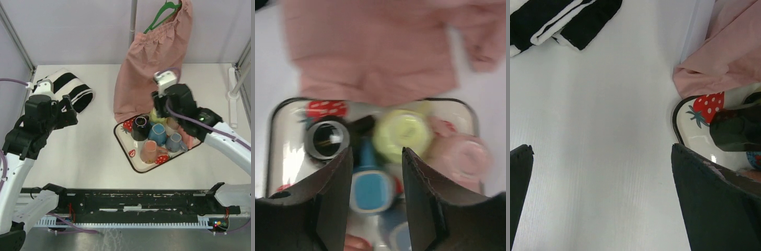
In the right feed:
Looking down the gripper's axis, the fingertips are behind the striped towel at (542, 13) by 26.9 cm.
Compared with the jaws, the striped towel at (542, 13) is off to the left.
